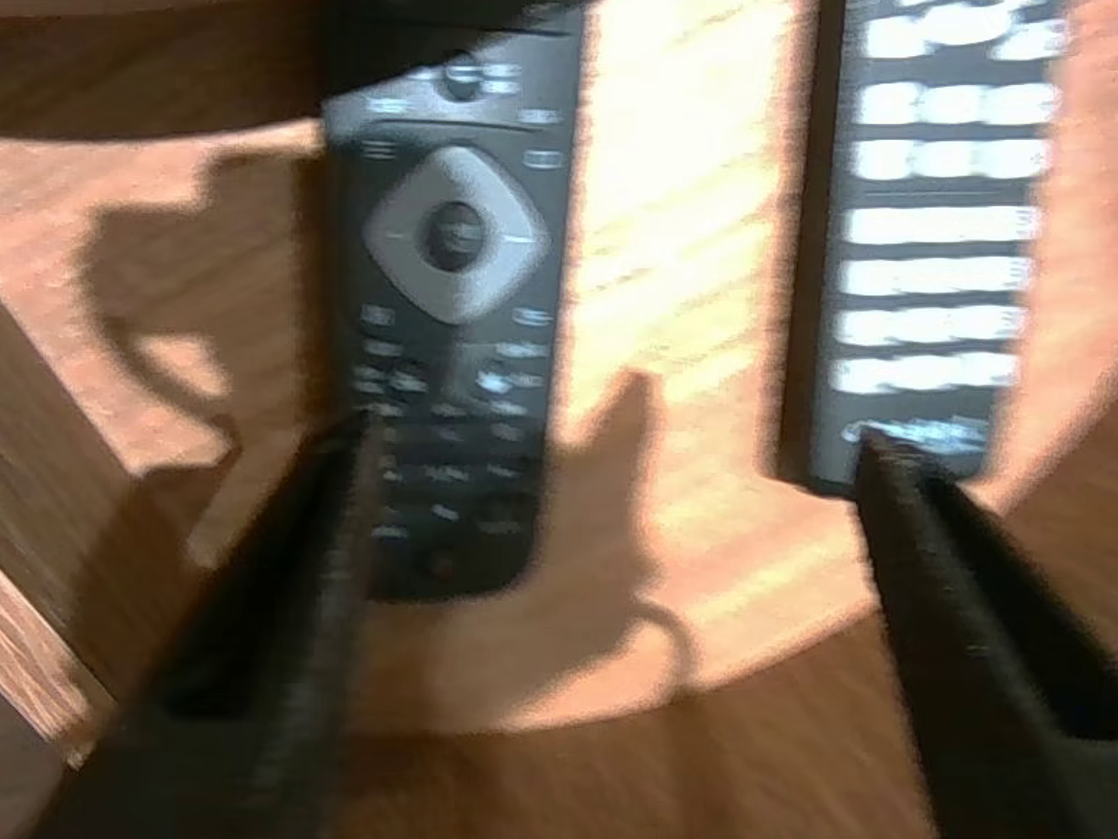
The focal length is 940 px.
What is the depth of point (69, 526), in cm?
16.3
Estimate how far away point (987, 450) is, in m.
0.212
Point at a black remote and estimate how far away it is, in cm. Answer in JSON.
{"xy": [454, 306], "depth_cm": 18.2}
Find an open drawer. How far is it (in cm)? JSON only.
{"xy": [698, 205], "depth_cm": 20.5}
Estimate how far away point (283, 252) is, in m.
0.192
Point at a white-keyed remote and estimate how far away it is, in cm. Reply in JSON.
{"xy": [927, 219], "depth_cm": 19.3}
